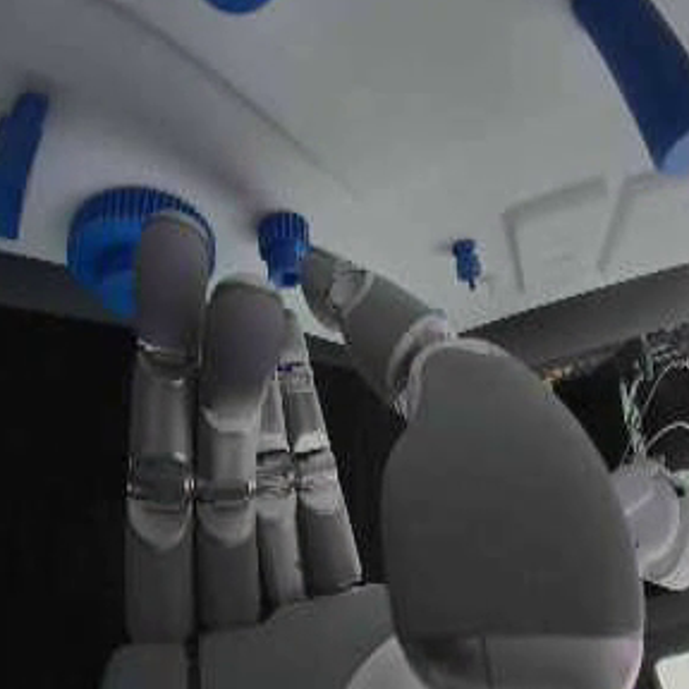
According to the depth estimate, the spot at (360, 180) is 11.9 centimeters from the camera.
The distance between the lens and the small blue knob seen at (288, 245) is 12.3 centimeters.
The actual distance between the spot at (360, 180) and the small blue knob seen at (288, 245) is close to 3.4 centimeters.
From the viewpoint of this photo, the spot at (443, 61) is 7.5 centimeters away.
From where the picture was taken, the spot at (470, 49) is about 7.1 centimeters away.
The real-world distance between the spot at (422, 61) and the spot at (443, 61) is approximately 0.6 centimeters.
